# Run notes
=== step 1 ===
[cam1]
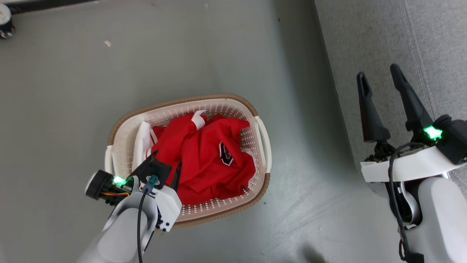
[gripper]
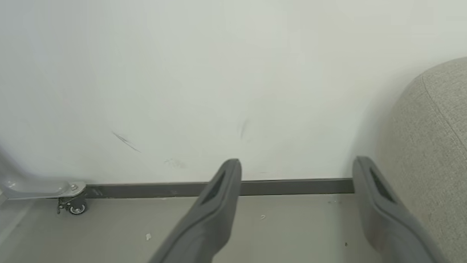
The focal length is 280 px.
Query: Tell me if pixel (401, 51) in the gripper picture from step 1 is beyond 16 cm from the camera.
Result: yes
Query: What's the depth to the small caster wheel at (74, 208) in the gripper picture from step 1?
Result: 72.6 cm
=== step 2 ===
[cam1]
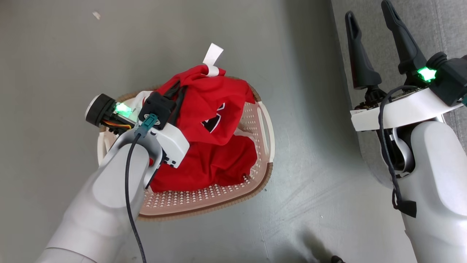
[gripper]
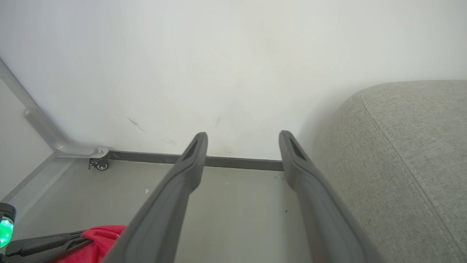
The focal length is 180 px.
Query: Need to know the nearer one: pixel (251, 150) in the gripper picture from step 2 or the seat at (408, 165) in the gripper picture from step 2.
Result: the seat at (408, 165) in the gripper picture from step 2
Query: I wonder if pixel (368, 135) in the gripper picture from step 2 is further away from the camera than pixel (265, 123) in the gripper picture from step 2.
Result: no
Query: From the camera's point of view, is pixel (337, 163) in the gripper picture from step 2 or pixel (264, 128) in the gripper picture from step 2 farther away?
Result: pixel (264, 128) in the gripper picture from step 2
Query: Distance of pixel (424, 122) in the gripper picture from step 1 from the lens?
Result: 26.1 cm
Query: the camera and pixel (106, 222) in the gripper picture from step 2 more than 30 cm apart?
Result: yes
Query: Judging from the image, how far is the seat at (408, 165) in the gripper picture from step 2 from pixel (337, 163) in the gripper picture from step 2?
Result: 10.0 cm
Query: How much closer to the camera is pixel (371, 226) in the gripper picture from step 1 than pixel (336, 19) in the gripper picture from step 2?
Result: 20.7 cm
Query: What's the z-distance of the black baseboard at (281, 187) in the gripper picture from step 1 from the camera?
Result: 61.6 cm
